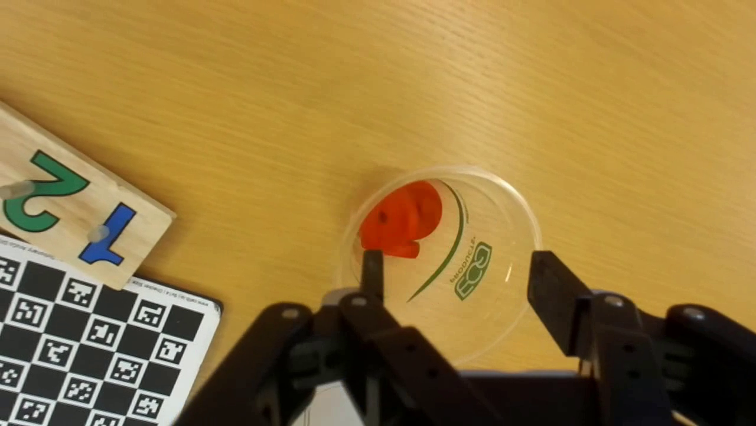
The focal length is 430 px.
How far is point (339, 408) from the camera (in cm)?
30.8
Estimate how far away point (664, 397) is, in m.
0.080
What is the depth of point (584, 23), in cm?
27.9
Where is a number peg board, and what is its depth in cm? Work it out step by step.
Location: (80, 200)
Edge pixels: (33, 244), (88, 158)
Span in pixels = √((88 − 33)² + (244 − 158)²) = 102 px
Actual span ≈ 5.5 cm
Depth = focal length × actual span ÷ span in pixels = 430 × 5.5 ÷ 102 = 23.2 cm
